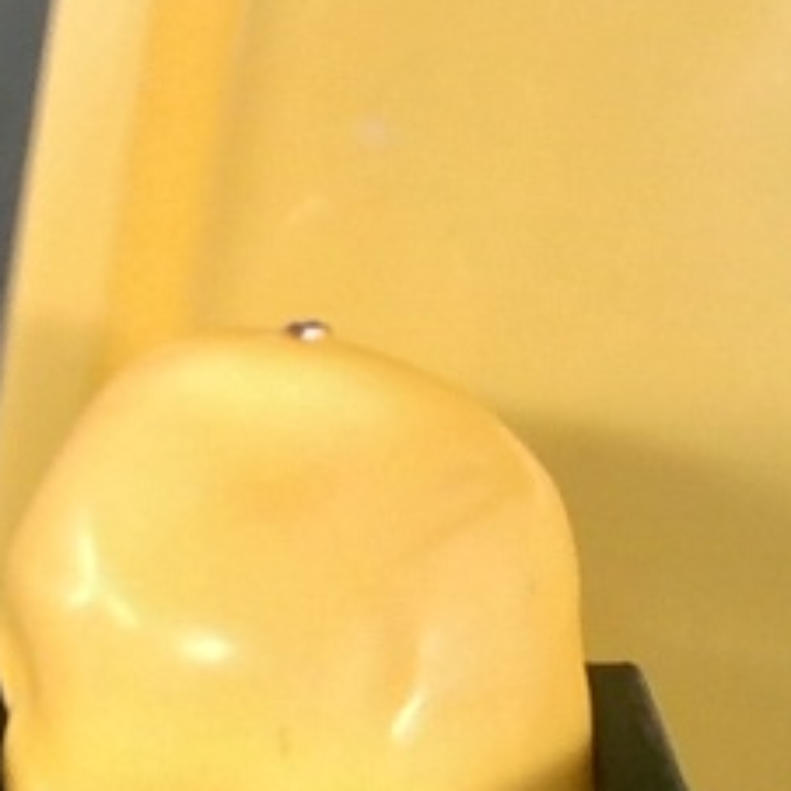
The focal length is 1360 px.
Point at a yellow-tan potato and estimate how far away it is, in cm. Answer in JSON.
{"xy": [281, 596], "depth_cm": 13.0}
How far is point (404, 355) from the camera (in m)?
0.23
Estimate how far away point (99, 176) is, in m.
0.21
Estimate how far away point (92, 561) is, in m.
0.14
